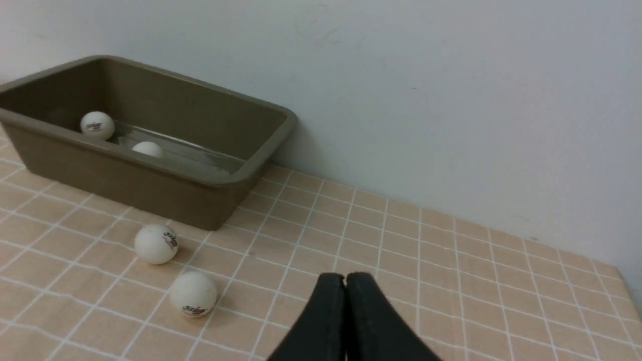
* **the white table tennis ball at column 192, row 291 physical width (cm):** 4.0
